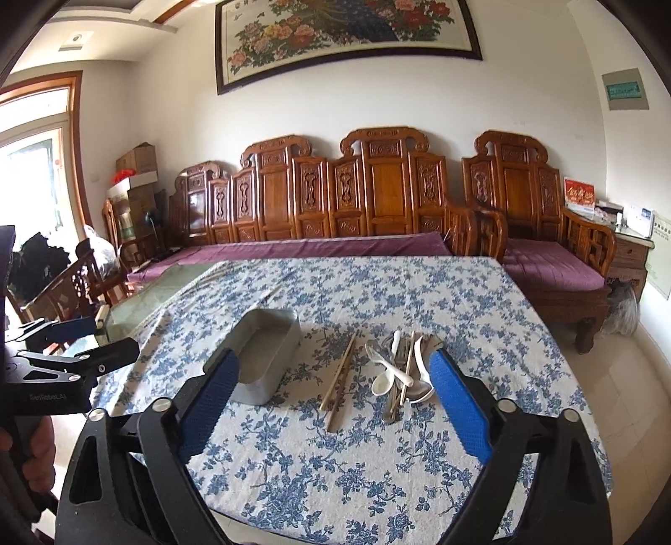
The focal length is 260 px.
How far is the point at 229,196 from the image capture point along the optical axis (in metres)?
1.661

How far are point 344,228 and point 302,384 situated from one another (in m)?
1.210

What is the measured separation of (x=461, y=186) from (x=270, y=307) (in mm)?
1317

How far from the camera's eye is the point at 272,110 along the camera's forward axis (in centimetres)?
140.3

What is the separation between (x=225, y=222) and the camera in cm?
170.8

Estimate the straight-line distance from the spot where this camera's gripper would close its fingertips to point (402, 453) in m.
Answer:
0.248

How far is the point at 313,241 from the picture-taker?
148.0 centimetres

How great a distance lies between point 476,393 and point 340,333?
17.72 inches

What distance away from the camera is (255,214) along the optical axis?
163.2cm

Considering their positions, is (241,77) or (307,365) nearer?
(307,365)

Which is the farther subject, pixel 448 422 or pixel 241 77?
pixel 241 77

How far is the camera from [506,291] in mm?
576

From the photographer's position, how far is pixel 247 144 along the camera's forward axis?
60.69 inches

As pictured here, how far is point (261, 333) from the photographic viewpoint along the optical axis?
21.42 inches

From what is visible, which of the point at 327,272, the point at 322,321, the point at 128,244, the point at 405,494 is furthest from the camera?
the point at 128,244

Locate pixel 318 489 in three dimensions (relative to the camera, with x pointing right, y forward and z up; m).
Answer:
(-0.019, 0.238, -0.249)

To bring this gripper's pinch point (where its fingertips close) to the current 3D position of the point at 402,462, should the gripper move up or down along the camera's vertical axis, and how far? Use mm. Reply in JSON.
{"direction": "down", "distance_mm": 189}

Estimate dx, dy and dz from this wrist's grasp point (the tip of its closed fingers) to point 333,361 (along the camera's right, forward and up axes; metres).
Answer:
(-0.002, 0.322, -0.104)

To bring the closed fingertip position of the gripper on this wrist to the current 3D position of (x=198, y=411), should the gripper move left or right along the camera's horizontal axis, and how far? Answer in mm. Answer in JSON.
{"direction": "left", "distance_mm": 49}

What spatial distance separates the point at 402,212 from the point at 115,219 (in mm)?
2119

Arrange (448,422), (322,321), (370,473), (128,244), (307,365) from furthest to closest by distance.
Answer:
(128,244)
(322,321)
(307,365)
(448,422)
(370,473)

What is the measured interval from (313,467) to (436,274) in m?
0.602

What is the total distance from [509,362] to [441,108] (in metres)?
1.451

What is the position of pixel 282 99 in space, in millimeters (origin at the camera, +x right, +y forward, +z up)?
(-333, 1355, 1194)

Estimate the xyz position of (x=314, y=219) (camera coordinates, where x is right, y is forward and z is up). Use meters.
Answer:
(-0.119, 1.539, 0.386)

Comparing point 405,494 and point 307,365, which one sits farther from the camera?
point 307,365

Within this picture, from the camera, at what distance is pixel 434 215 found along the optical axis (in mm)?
1351
